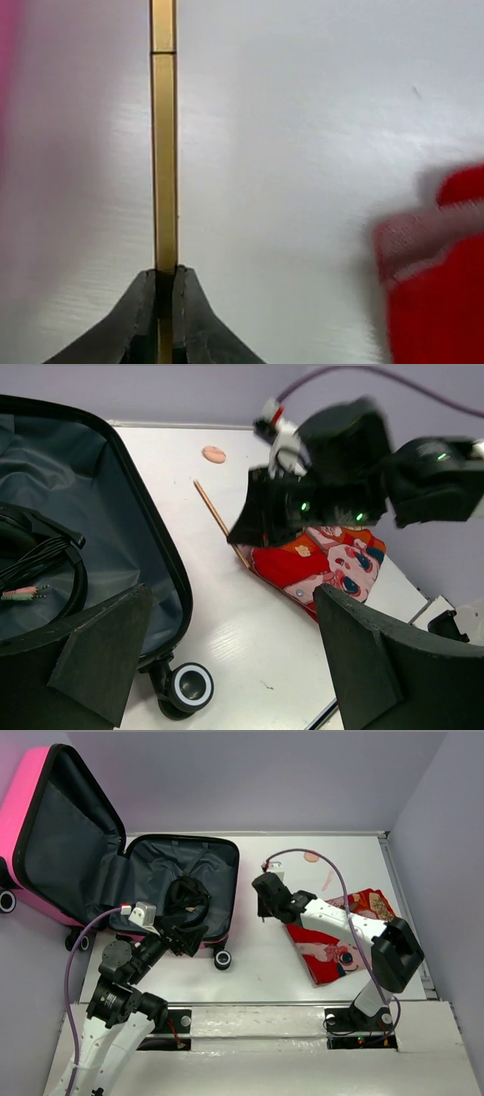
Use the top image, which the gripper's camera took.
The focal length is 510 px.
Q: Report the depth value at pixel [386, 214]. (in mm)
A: About 258 millimetres.
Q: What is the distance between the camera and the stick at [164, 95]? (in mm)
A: About 125 millimetres.
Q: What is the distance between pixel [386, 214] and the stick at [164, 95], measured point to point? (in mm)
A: About 165 millimetres.
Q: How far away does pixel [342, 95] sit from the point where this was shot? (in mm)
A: About 258 millimetres.
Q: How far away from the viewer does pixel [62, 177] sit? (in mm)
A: About 262 millimetres.
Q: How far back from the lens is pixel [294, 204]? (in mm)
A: About 260 millimetres.
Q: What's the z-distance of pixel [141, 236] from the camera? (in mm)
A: About 261 millimetres.
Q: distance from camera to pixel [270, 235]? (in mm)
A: About 260 millimetres.
